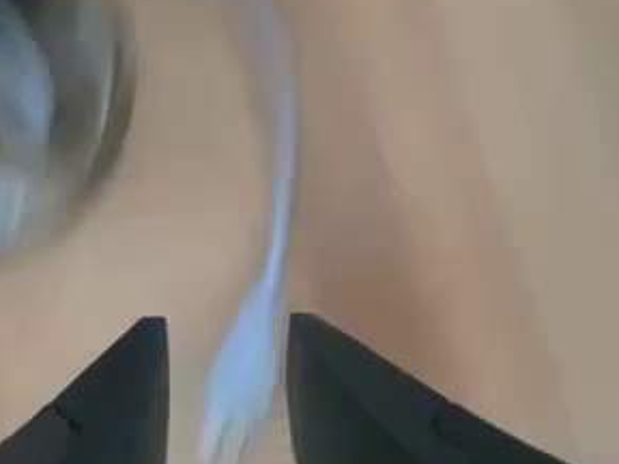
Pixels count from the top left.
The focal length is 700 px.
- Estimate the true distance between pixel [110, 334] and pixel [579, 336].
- Around 0.13 m.
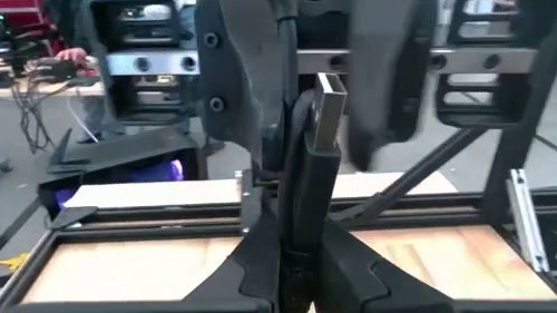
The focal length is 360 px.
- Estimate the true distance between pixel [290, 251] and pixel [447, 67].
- Around 0.10 m.
